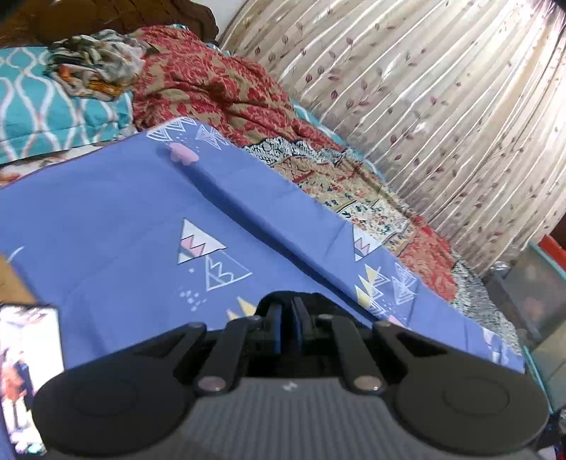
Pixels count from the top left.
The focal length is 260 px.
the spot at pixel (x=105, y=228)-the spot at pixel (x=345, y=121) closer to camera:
spot at pixel (x=105, y=228)
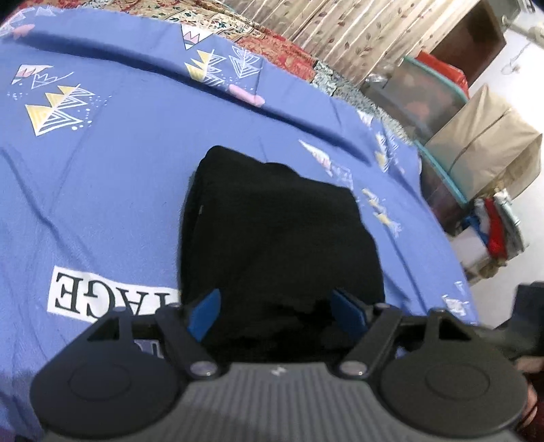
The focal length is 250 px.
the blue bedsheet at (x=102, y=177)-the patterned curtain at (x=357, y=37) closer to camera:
blue bedsheet
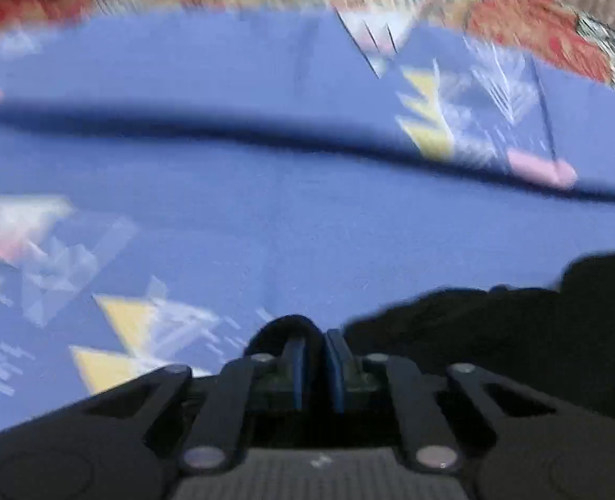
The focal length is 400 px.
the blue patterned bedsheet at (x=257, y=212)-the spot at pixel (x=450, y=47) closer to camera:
blue patterned bedsheet at (x=257, y=212)
